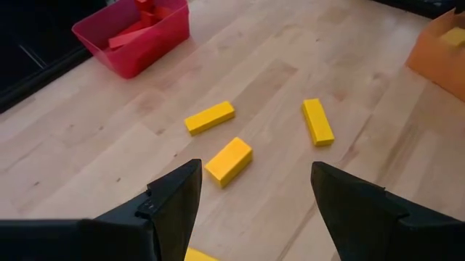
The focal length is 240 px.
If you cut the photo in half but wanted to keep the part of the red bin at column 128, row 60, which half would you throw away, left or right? Right
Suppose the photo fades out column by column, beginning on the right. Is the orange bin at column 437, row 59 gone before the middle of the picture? Yes
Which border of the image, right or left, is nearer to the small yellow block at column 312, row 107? Right
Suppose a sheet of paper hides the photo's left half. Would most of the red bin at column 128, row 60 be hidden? Yes
